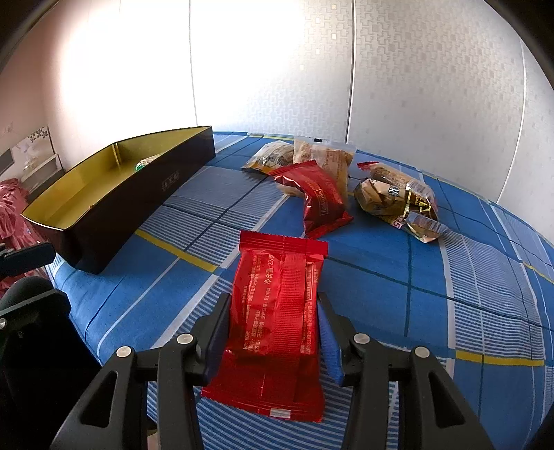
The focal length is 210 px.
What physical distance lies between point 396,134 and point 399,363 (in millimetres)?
415

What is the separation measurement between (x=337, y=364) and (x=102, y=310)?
16.0 cm

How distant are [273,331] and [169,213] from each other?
17.0 cm

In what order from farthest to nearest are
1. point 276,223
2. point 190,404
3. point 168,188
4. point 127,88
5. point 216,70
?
1. point 127,88
2. point 216,70
3. point 168,188
4. point 276,223
5. point 190,404

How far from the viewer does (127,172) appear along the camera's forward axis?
0.321 m

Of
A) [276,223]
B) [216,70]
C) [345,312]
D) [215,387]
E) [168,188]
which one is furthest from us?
[216,70]

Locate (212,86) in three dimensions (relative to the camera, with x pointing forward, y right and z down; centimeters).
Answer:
(40.6, -14.8, -38.1)

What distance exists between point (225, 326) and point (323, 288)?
70mm

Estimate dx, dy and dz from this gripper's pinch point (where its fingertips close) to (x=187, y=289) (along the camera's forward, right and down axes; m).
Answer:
(0.005, -0.059, -0.003)

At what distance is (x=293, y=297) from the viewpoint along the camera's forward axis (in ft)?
0.363

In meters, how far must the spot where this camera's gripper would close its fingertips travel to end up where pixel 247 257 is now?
0.032

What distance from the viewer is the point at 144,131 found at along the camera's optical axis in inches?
22.90

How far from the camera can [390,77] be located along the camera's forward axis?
257 mm

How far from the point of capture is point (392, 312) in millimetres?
119

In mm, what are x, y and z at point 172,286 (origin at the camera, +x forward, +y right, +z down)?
(136, -71, 32)

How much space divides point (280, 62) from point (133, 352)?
489 millimetres

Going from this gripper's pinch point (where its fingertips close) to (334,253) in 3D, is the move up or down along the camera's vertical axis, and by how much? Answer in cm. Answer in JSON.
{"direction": "up", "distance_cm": 2.7}

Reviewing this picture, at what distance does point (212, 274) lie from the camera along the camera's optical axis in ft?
0.476

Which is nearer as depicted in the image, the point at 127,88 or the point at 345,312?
the point at 345,312

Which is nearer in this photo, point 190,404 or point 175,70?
point 190,404

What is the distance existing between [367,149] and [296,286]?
0.380 m

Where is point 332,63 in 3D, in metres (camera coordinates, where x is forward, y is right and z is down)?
(0.288, 0.112, -0.337)

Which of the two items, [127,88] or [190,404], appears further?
[127,88]

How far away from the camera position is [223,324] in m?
0.092

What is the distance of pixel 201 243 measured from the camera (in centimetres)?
17.0

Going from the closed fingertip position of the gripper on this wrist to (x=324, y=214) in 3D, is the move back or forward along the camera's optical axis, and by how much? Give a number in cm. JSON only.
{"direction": "forward", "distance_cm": 4.2}

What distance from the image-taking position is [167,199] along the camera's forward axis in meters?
0.227
